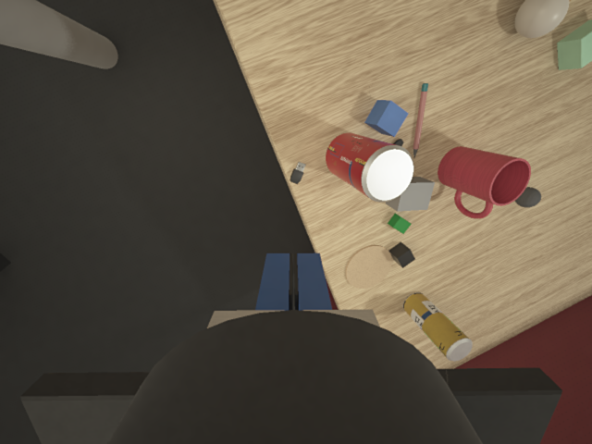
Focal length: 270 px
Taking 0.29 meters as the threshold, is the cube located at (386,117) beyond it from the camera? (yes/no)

Yes.

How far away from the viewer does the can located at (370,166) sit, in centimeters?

29.3 centimeters or so.

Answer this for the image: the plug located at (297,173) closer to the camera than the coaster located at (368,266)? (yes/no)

Yes.

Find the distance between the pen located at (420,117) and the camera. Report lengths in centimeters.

Its depth is about 41.0 centimeters.

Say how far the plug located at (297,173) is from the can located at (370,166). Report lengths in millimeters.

The distance is about 130 millimeters.

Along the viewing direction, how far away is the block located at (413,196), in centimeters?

Somewhere near 43.3 centimeters.

